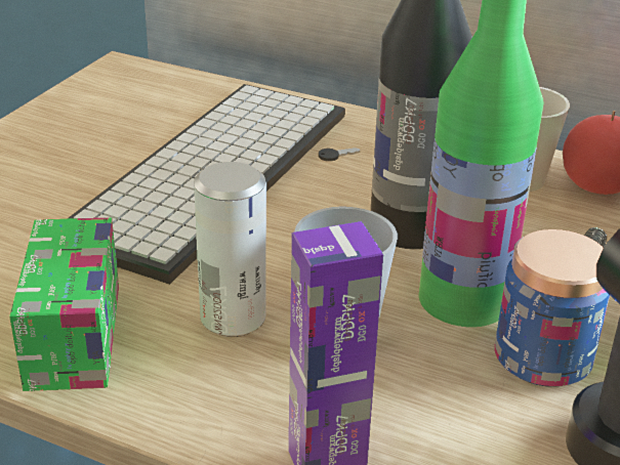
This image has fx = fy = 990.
The distance between the lens and the box at x=66, y=305 is 28 inches.
The camera sees the keyboard at x=170, y=171 at a depth of 38 inches.
Looking through the camera, the key at x=335, y=154 is about 41 inches away.
The camera is separated from the spot at x=568, y=192 by 39 inches.
The spot at x=207, y=203 lies at roughly 28 inches from the camera.
